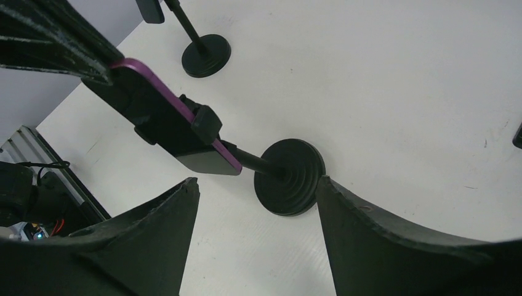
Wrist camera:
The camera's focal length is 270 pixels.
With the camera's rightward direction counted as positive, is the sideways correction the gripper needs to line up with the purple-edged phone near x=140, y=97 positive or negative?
Negative
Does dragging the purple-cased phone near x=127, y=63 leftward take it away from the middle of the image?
Yes
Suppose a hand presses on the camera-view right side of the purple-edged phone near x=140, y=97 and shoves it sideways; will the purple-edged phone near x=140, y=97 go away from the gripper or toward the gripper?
Away from the gripper
